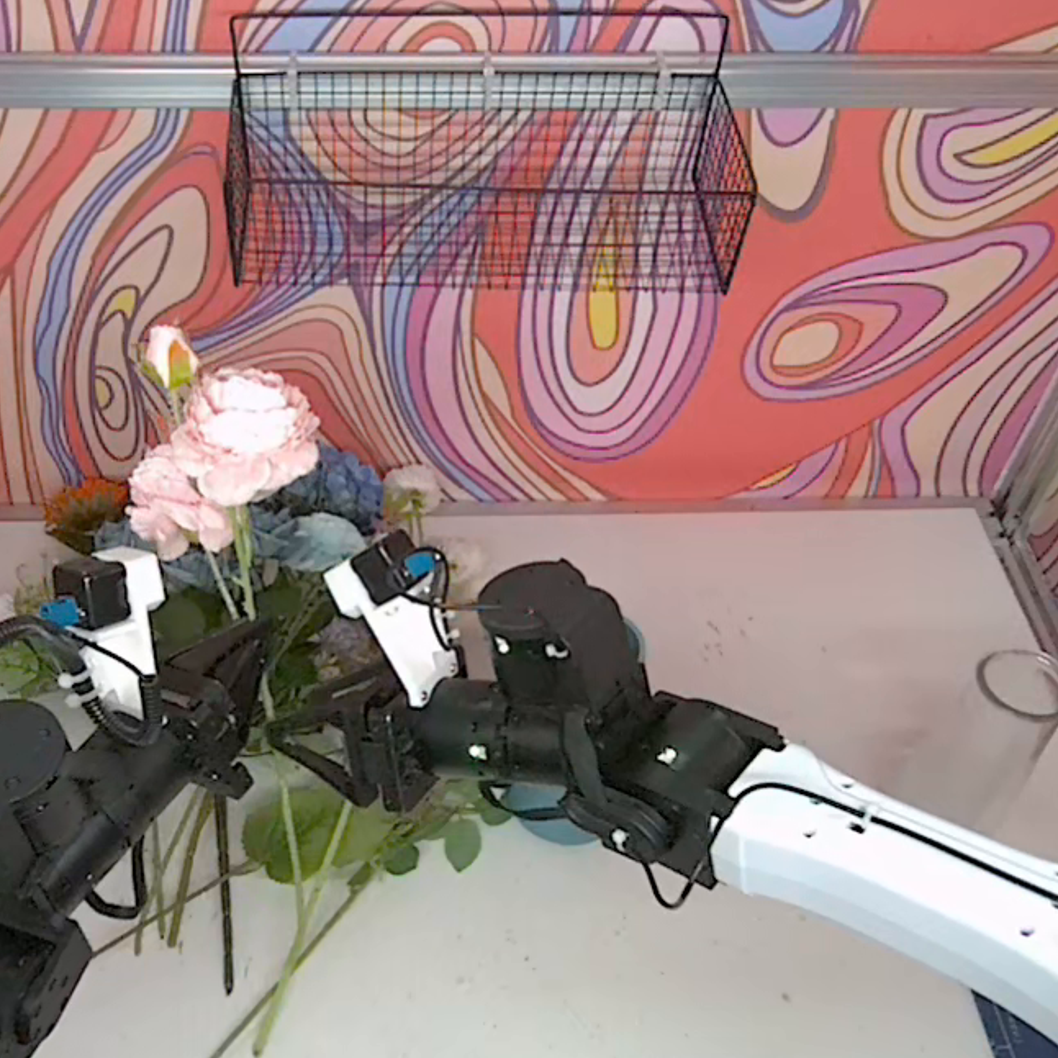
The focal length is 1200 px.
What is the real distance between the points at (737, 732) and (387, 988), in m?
0.431
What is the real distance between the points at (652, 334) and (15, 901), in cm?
82.7
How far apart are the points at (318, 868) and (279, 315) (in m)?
0.515
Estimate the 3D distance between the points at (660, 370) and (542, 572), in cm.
62.6
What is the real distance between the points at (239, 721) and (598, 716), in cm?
20.8
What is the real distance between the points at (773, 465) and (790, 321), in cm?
18.3
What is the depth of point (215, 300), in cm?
110.2
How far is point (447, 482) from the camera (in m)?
1.265
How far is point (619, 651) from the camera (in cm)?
59.6
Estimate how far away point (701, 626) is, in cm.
114.5
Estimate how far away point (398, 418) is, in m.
1.210
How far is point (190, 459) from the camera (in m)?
0.627
